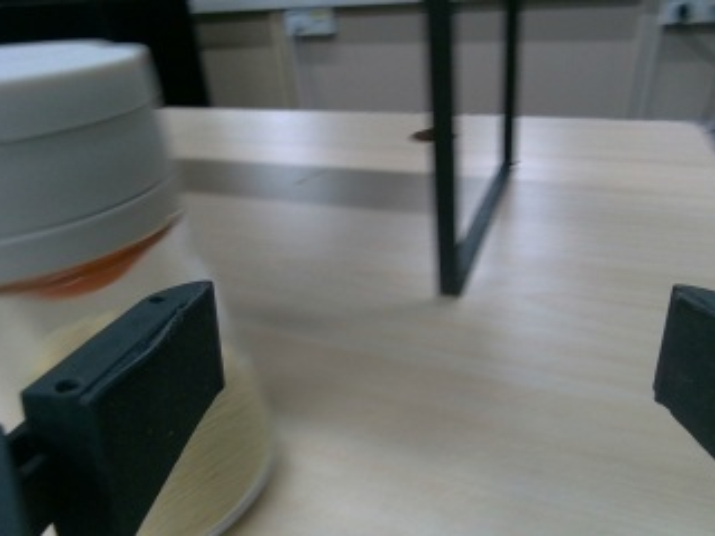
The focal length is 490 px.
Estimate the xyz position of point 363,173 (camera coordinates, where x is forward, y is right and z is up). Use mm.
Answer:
(529, 7, 103)

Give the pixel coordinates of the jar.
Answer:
(52, 224)

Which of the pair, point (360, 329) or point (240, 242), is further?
point (240, 242)

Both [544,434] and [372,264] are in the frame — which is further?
[372,264]

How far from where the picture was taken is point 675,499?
0.611 ft

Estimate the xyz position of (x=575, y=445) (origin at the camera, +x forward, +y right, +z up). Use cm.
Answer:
(21.2, 9.9, -8.0)

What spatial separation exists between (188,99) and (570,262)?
1.383 metres

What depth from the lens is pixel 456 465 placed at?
0.690ft

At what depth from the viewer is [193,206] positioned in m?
0.485

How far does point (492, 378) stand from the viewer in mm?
253

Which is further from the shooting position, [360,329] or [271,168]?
[271,168]

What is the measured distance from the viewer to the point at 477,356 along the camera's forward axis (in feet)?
0.882

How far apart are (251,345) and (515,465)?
0.538 ft

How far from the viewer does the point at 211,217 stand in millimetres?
460

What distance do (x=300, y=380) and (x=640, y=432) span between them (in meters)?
0.170

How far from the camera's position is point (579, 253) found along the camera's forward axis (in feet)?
1.144

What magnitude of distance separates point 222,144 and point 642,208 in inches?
19.73

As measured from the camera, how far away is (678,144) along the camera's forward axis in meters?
0.524
